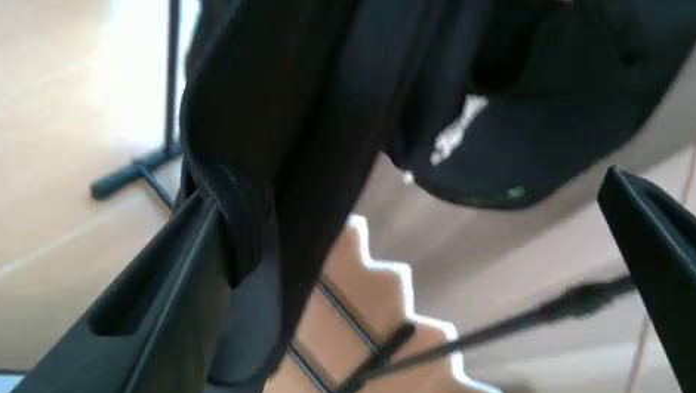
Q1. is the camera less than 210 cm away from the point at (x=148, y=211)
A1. yes

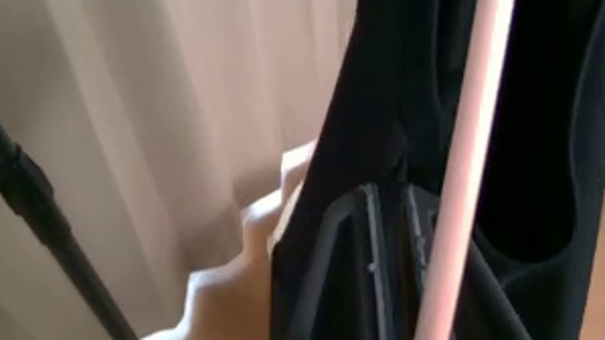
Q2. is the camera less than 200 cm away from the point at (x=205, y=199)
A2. yes

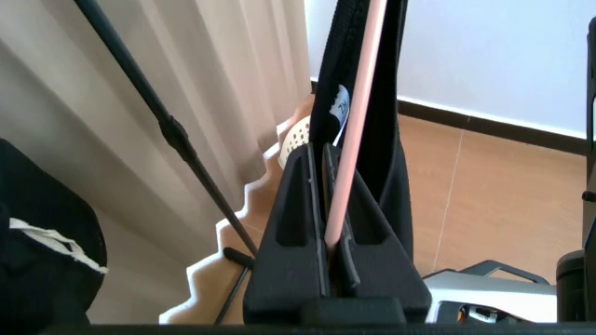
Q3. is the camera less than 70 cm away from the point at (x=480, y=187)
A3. no

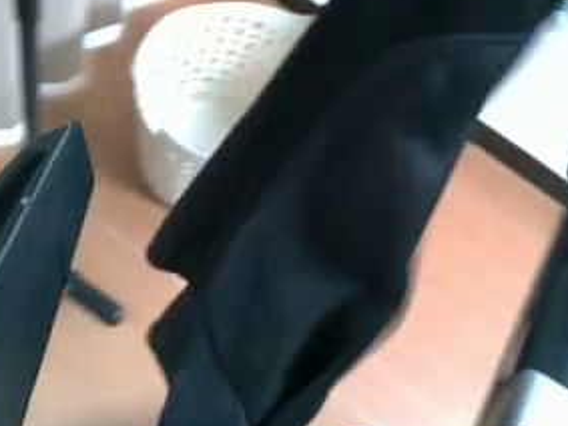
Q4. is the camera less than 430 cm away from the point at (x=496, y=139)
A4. yes

